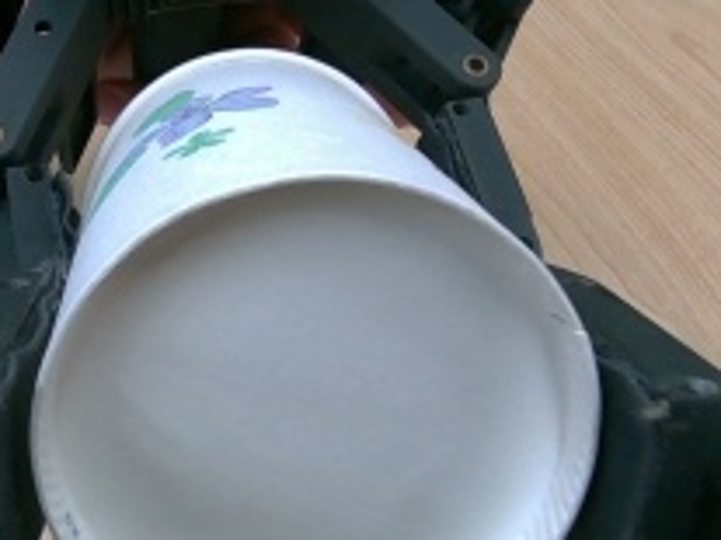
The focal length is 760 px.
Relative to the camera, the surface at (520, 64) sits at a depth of 391 mm.
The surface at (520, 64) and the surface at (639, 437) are 339 mm apart.
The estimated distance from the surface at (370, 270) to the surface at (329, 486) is 22 mm.
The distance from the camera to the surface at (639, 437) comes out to 76 mm.
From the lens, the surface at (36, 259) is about 111 mm away.
